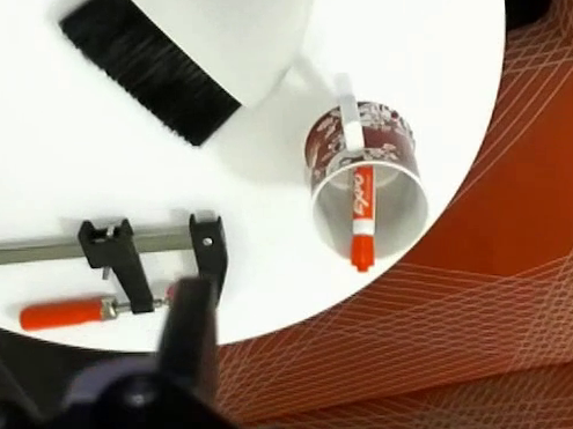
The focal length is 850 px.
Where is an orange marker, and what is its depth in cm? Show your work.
Location: (360, 253)
Edges: (362, 165), (362, 271)
Apparent span = 271 - 165 = 106 px
Physical span ≈ 7.4 cm
Depth = focal length × physical span / apparent span = 850 × 7.4 / 106 = 59.3 cm
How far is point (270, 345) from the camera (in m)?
1.25
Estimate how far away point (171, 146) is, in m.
0.69
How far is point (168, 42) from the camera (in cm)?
61.4
